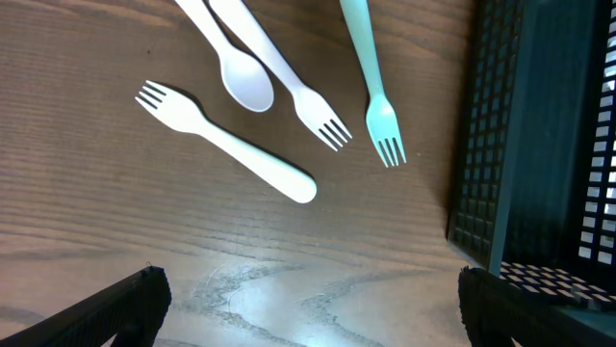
Sweeping a sheet leftward across the whole view, which ends up covered last: the teal fork at (381, 120) or the white fork at (169, 106)? The white fork.
In the camera's view, shifting the gripper which way, left or right, would narrow the sideways gap to the teal fork at (381, 120)? Right.
